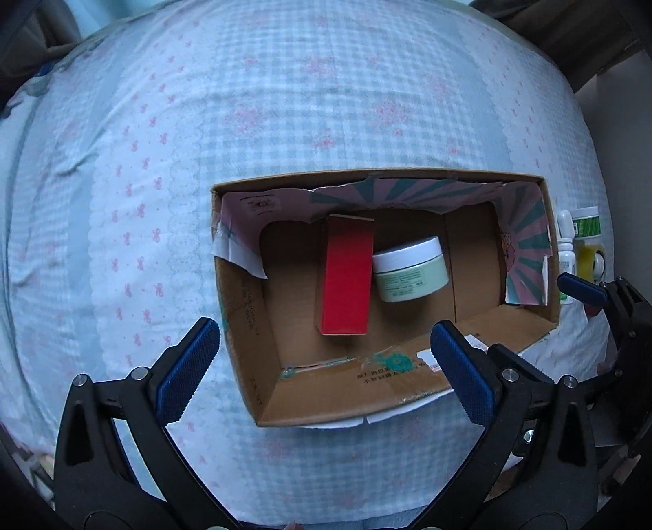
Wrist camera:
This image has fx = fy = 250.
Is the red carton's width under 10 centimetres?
yes
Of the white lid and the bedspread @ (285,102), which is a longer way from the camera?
the bedspread
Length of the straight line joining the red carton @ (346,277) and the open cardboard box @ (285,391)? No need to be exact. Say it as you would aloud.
eleven centimetres
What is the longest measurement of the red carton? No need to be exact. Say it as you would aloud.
ten centimetres
